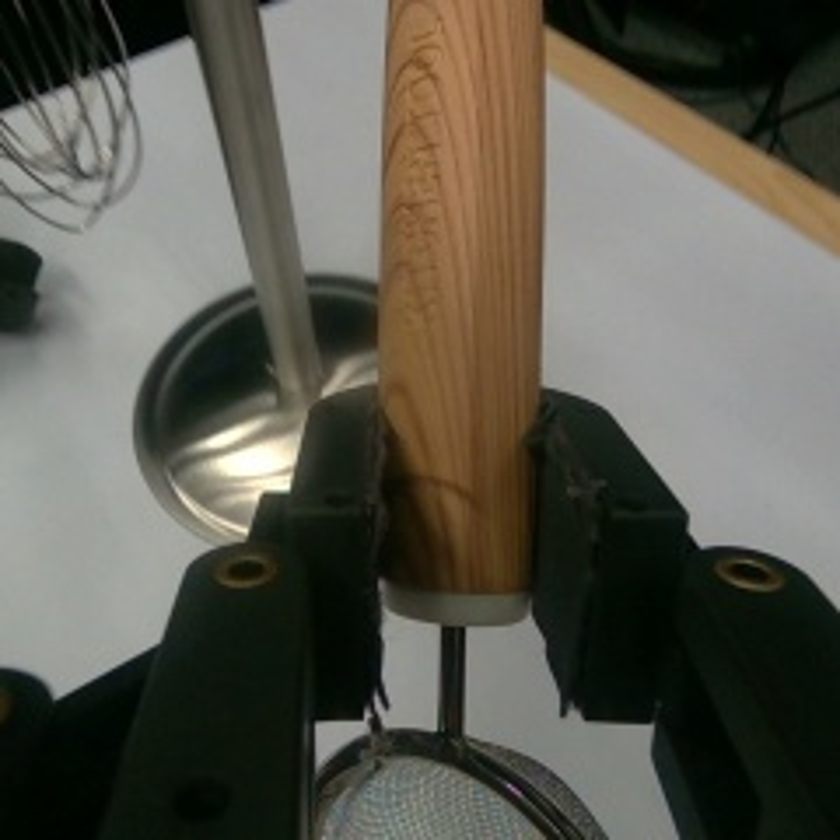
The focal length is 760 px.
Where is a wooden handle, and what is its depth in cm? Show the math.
Position in the image: (463, 106)
Edge pixels: (379, 313), (540, 313)
Apparent span = 540 - 379 = 161 px
True span ≈ 2.0 cm
Depth = focal length · true span / apparent span = 760 · 2.0 / 161 = 9.4 cm
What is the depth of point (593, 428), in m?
0.091
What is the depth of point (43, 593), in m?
0.287
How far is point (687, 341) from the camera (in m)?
0.341
